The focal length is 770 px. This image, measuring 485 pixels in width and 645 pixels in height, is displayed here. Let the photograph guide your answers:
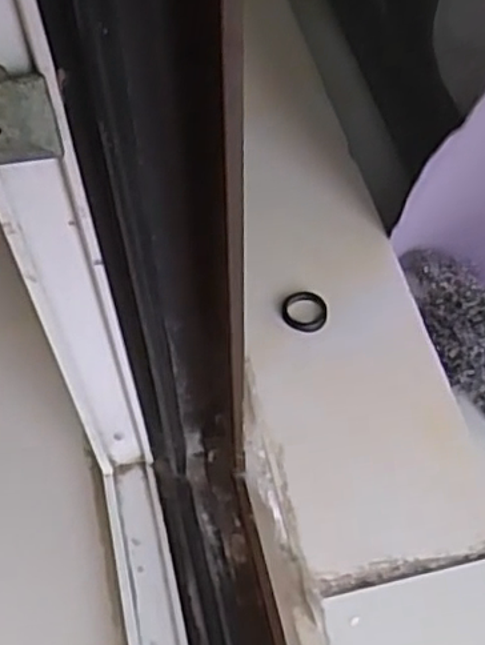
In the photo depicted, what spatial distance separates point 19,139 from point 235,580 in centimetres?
19.8

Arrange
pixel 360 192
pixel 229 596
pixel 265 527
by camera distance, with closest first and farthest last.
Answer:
pixel 229 596 → pixel 265 527 → pixel 360 192

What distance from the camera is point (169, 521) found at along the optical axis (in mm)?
305

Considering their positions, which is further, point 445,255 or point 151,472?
point 445,255

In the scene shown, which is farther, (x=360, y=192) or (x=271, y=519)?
(x=360, y=192)

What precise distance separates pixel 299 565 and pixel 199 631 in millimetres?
54

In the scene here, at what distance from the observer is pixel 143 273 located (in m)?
0.21

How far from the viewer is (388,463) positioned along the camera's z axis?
15.39 inches

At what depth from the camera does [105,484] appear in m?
0.32

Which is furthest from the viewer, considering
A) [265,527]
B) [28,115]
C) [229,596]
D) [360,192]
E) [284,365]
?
[360,192]

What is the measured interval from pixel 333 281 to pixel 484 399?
10.9cm

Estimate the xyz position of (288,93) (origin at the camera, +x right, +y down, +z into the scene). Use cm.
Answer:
(2.6, -13.1, 44.5)

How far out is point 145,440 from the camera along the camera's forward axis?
12.00 inches

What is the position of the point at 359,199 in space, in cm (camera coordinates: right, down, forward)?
(6.3, -6.6, 41.9)

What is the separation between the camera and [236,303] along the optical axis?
207mm

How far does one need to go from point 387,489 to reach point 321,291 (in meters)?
0.10

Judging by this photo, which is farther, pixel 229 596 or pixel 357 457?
pixel 357 457

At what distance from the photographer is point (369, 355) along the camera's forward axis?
384mm

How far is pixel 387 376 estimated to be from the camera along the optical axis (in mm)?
386

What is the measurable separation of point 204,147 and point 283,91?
0.27 m

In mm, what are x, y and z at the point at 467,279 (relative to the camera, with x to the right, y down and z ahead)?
(126, -24, 439)

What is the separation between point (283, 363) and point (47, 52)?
247 mm

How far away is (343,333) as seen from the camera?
38.2 centimetres
